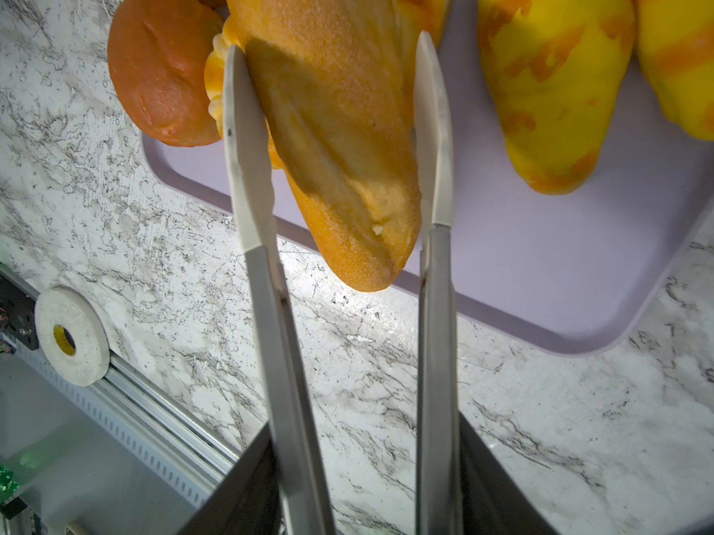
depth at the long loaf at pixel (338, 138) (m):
0.119
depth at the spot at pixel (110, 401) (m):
0.411
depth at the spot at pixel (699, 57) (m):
0.114
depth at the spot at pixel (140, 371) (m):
0.374
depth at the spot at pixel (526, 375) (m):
0.207
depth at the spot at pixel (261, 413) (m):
0.316
